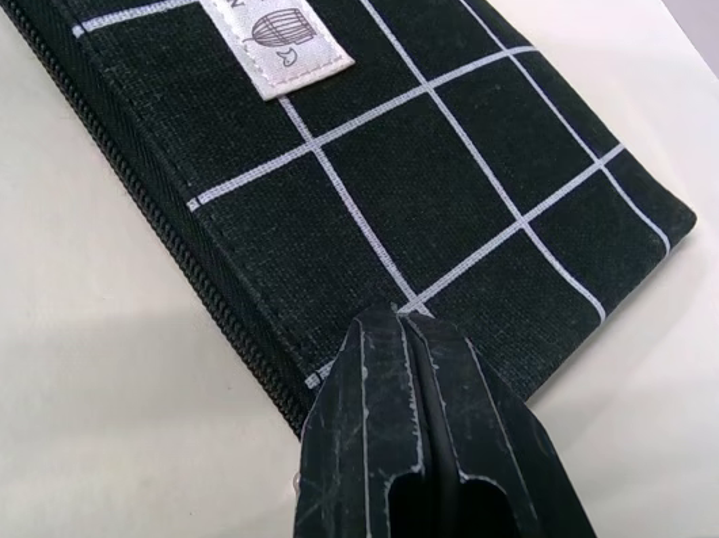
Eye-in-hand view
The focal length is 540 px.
* **farther object (the surface at (186, 18) | the surface at (379, 3)):** the surface at (379, 3)
* **the surface at (88, 41) distance from viewpoint:** 10 cm
* **the surface at (642, 535) depth estimate:** 12 cm
